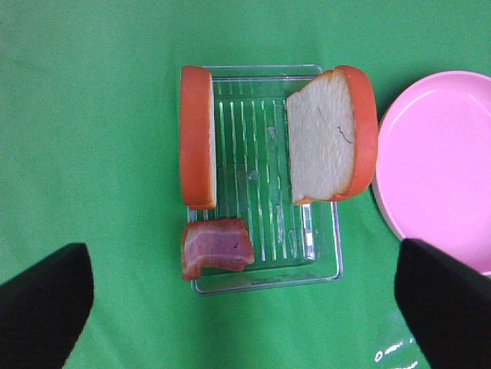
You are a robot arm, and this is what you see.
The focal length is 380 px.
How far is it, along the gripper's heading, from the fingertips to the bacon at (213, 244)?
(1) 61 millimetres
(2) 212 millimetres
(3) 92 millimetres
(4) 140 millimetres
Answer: 2
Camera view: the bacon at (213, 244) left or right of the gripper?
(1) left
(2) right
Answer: 1
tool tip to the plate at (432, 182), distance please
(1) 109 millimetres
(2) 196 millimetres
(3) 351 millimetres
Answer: 3
